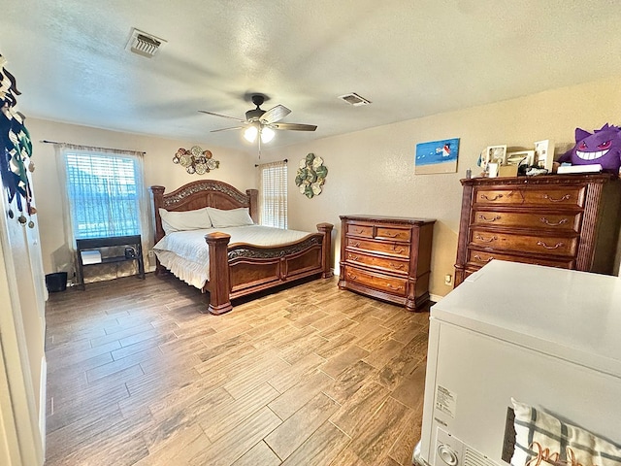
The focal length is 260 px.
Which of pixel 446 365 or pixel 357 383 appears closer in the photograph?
pixel 446 365

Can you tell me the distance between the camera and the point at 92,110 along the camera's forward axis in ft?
9.89

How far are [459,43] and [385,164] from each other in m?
1.95

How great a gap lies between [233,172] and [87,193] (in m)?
2.41

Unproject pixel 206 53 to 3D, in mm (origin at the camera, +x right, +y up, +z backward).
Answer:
(-742, 1273, -1814)

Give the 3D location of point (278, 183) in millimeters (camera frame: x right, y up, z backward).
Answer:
(-652, 1034, -5277)

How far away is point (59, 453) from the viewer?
4.32 feet

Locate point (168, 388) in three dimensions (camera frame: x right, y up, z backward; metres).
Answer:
(-1.00, -1.09, -1.79)

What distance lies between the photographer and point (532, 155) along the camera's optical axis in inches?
90.7

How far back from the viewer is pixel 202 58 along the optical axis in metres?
1.88

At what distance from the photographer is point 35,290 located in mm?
2082

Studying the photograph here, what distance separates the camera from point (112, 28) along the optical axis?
1.56 meters

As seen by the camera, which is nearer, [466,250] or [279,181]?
[466,250]

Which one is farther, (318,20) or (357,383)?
(357,383)

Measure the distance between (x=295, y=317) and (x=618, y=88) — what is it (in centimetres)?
348

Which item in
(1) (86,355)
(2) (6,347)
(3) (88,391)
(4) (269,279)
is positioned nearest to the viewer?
(2) (6,347)

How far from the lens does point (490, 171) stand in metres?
2.42

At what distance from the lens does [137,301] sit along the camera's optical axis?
10.7ft

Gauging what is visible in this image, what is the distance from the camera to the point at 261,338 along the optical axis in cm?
242

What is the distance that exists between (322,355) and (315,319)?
0.62m

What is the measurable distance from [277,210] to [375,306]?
119 inches

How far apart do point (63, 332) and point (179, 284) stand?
147cm

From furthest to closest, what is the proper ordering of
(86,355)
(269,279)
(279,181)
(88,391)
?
(279,181), (269,279), (86,355), (88,391)
